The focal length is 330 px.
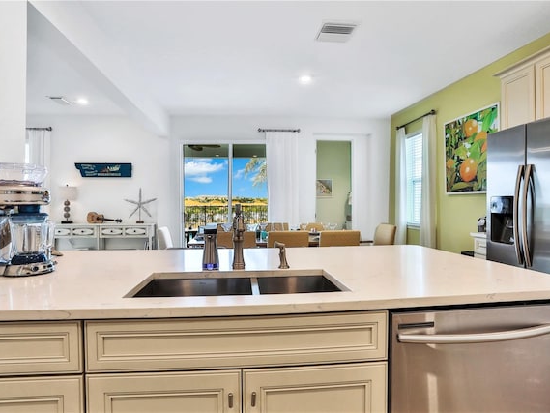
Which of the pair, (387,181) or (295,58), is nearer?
(295,58)

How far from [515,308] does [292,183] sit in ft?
15.6

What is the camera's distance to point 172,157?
18.7 ft

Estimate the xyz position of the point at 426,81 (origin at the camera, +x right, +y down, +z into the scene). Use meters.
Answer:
(1.87, -1.54, 4.14)

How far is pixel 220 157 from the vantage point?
5886 millimetres

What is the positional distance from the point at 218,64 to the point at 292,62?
79cm

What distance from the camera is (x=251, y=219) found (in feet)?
19.5

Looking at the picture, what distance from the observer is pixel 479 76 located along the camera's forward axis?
12.4ft

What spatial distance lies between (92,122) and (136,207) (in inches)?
63.6

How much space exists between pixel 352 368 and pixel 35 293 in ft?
3.27

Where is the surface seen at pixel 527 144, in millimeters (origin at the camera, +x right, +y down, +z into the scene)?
(1690, -415, 2261)

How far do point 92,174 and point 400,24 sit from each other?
508 cm

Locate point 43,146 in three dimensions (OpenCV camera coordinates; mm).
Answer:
(-3852, -995, 5414)

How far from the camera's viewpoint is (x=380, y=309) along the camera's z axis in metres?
1.01

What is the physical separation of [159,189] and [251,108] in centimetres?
210

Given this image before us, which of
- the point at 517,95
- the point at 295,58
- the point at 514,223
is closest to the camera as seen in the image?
the point at 514,223

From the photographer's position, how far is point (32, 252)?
4.21 feet

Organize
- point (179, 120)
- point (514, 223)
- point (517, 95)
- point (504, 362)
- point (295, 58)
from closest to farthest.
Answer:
1. point (504, 362)
2. point (514, 223)
3. point (517, 95)
4. point (295, 58)
5. point (179, 120)

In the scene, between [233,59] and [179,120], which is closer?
[233,59]

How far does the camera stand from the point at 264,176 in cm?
592

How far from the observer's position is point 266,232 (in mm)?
4010

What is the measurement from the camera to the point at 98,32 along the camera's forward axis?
2741 millimetres

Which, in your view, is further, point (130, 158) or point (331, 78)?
point (130, 158)
